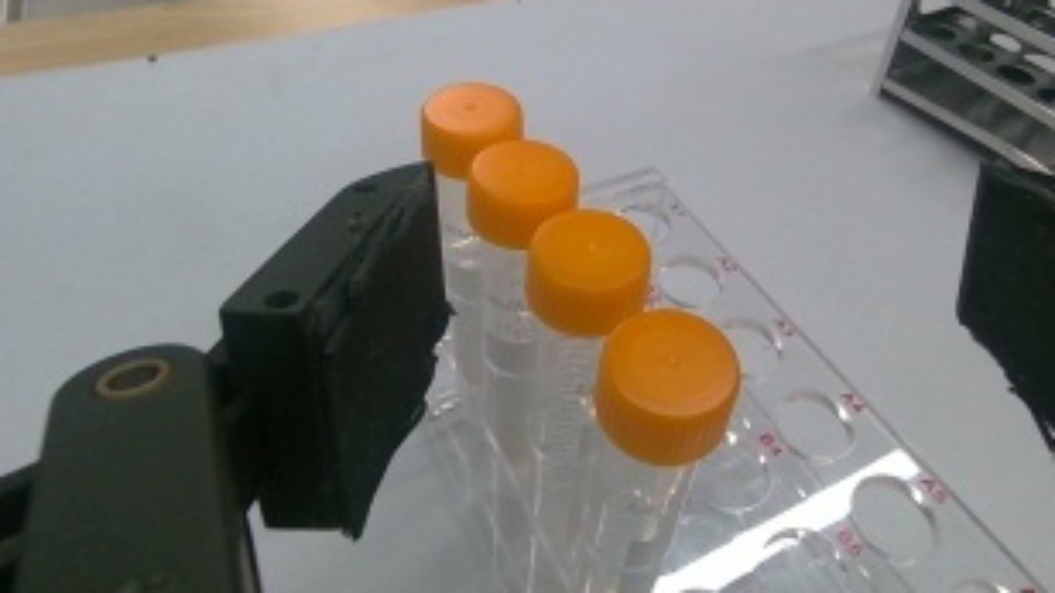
Q1. Let's figure out how wide the orange cap at (669, 361) is. Report lengths in mm.
A1. 20 mm

Q2. The orange cap at (669, 361) is how far from the camera, in mm?
A2. 108 mm

